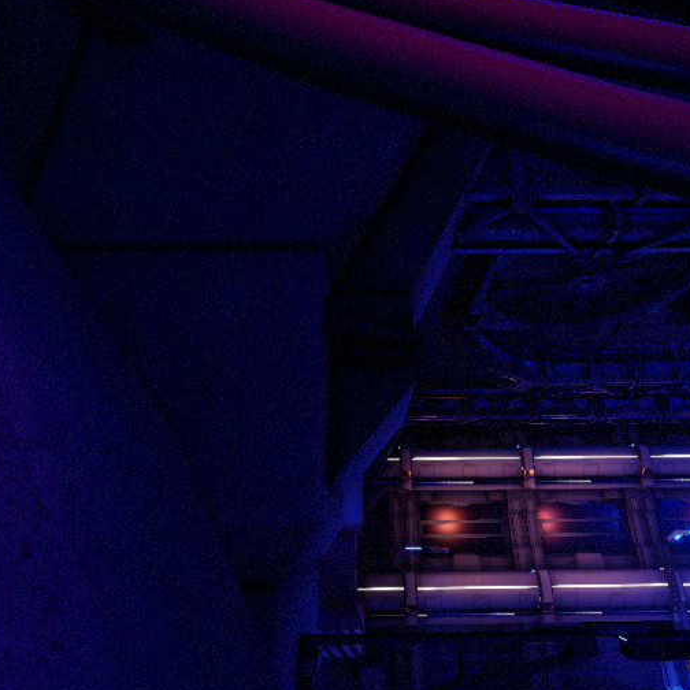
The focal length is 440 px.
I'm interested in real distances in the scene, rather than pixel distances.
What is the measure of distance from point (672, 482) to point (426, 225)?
1994 cm

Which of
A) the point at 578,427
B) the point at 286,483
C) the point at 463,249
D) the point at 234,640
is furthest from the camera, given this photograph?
the point at 578,427

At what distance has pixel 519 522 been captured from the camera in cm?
1780

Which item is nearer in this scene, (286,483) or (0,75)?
(286,483)

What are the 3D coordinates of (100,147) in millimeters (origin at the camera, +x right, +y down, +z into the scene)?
(-1894, -1552, 3534)

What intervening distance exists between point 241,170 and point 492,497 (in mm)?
18320

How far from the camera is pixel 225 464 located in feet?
8.41

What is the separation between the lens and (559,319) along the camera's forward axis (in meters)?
12.0

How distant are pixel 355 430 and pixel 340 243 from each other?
141cm

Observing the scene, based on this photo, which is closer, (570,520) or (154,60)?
(154,60)

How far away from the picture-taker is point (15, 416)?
1.02 metres

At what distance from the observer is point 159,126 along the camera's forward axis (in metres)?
3.59

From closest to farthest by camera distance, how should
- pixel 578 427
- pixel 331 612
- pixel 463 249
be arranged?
pixel 463 249
pixel 331 612
pixel 578 427

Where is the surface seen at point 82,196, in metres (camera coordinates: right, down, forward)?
(-1.92, -1.10, 3.36)

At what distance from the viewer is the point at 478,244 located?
17.1ft

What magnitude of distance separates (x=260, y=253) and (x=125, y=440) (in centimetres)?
192

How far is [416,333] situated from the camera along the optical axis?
340cm

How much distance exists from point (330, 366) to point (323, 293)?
672 mm

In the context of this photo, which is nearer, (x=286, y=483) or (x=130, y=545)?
(x=130, y=545)

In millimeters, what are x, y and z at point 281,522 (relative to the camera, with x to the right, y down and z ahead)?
(-336, 959, 2439)

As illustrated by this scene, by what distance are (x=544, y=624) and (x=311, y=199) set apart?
60.8ft

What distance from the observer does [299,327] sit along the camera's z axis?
9.36 ft

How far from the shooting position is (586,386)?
12.0 meters
